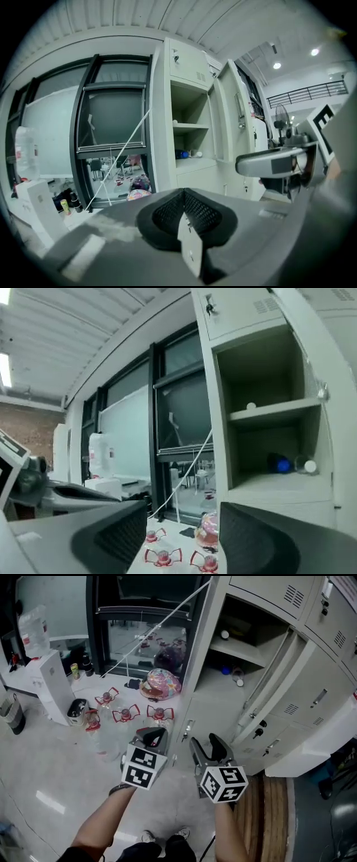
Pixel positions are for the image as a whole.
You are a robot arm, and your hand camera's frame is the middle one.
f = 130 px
### Give me the depth of pixel x=70, y=443. Report lengths in feet.
8.9 ft

### Give me the depth of pixel x=164, y=451. Report lengths in feet.
4.4 ft

### Give me the depth of pixel x=216, y=547. Report lengths in feet.
2.1 ft

### Give me the depth of pixel x=233, y=385. Report lengths in feet.
2.2 ft

